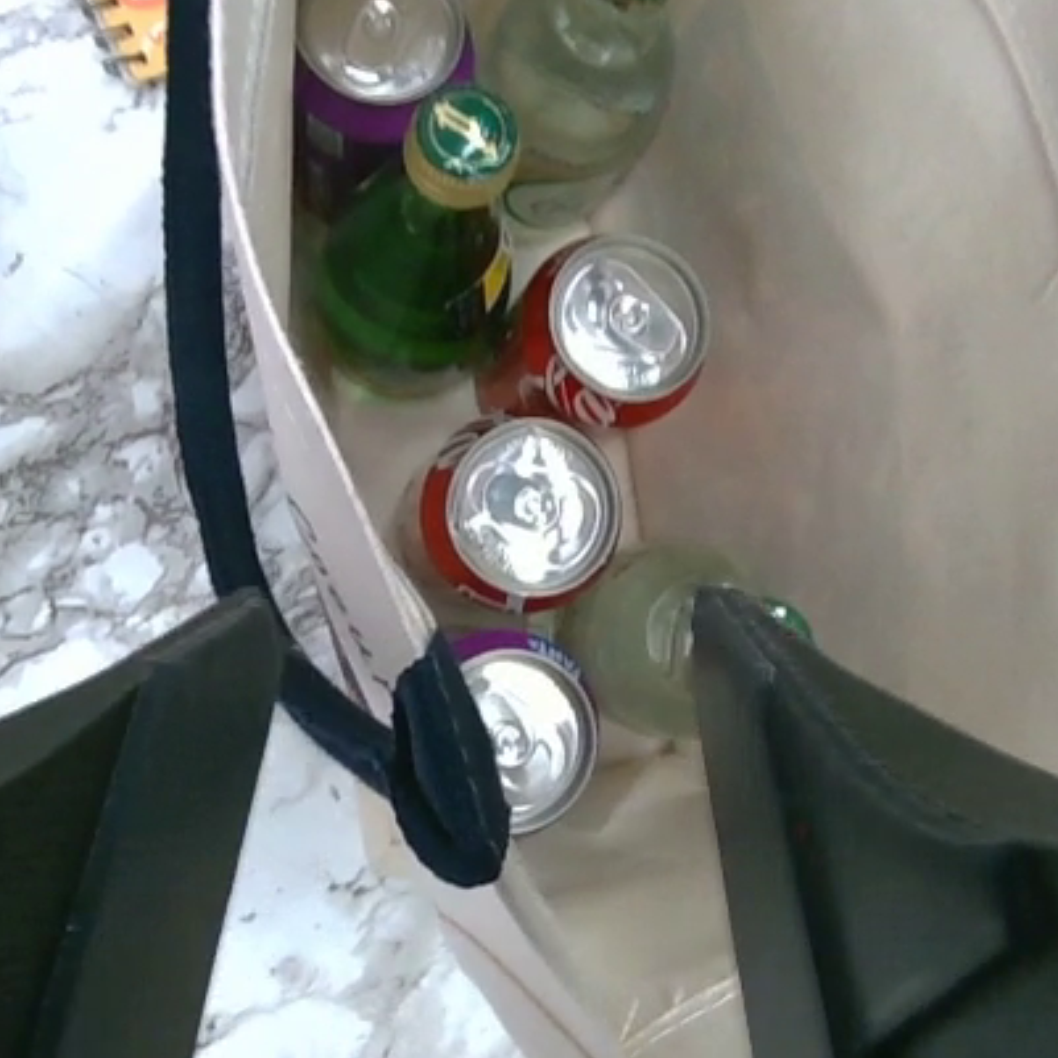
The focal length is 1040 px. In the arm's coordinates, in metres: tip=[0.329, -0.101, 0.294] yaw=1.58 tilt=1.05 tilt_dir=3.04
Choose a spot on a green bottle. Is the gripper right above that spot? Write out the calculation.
Green bottle: pixel (412, 273)
Spot straight below the gripper: (376, 643)
Offset right in the picture ≈ 0.001 m
Offset up in the picture ≈ 0.105 m
Picture right, in the arm's axes = (cos(yaw), sin(yaw)) = (cos(1.58), sin(1.58)) = (-0.009, 1.000)
Picture up, in the arm's axes = (-sin(yaw), cos(yaw)) = (-1.000, -0.009)
Move = offset right * picture right + offset up * picture up = 0.001 * (-0.009, 1.000) + 0.105 * (-1.000, -0.009) = (-0.105, 0.000) m
New position = tip + move = (0.329, -0.101) + (-0.105, 0.000) = (0.224, -0.101) m
Distance to move = sqrt((-0.105)^2 + 0.000^2) = 0.105 m
Lined up (within 0.02 m)? 0.105 >= 0.02, so no
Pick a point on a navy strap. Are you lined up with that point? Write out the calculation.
Navy strap: pixel (431, 761)
Spot straight below the gripper: (376, 643)
Offset right in the picture ≈ -0.005 m (measured parallel to the ground, though from here the point appears right of the landing spot)
Offset up in the picture ≈ -0.022 m
Picture right, in the arm's axes = (cos(yaw), sin(yaw)) = (cos(1.58), sin(1.58)) = (-0.009, 1.000)
Picture up, in the arm's axes = (-sin(yaw), cos(yaw)) = (-1.000, -0.009)
Move = offset right * picture right + offset up * picture up = -0.005 * (-0.009, 1.000) + (-0.022) * (-1.000, -0.009) = (0.022, -0.005) m
New position = tip + move = (0.329, -0.101) + (0.022, -0.005) = (0.351, -0.106) m
Distance to move = sqrt(0.022^2 + (-0.005)^2) = 0.023 m
Lined up (within 0.02 m)? 0.023 >= 0.02, so no
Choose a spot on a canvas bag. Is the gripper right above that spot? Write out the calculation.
Canvas bag: pixel (948, 431)
Spot straight below the gripper: (376, 643)
Offset right in the picture ≈ 0.153 m
Offset up in the picture ≈ 0.058 m
Picture right, in the arm's axes = (cos(yaw), sin(yaw)) = (cos(1.58), sin(1.58)) = (-0.009, 1.000)
Picture up, in the arm's axes = (-sin(yaw), cos(yaw)) = (-1.000, -0.009)
Move = offset right * picture right + offset up * picture up = 0.153 * (-0.009, 1.000) + 0.058 * (-1.000, -0.009) = (-0.059, 0.152) m
New position = tip + move = (0.329, -0.101) + (-0.059, 0.152) = (0.270, 0.051) m
Distance to move = sqrt((-0.059)^2 + 0.152^2) = 0.163 m
Lined up (within 0.02 m)? 0.163 >= 0.02, so no
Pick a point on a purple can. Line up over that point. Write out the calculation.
Purple can: pixel (383, 35)
Spot straight below the gripper: (376, 643)
Offset right in the picture ≈ -0.008 m
Offset up in the picture ≈ 0.187 m
Picture right, in the arm's axes = (cos(yaw), sin(yaw)) = (cos(1.58), sin(1.58)) = (-0.009, 1.000)
Picture up, in the arm's axes = (-sin(yaw), cos(yaw)) = (-1.000, -0.009)
Move = offset right * picture right + offset up * picture up = -0.008 * (-0.009, 1.000) + 0.187 * (-1.000, -0.009) = (-0.187, -0.010) m
New position = tip + move = (0.329, -0.101) + (-0.187, -0.010) = (0.142, -0.111) m
Distance to move = sqrt((-0.187)^2 + (-0.010)^2) = 0.187 m
Lined up before moving (within 0.02 m)? 0.187 >= 0.02, so no
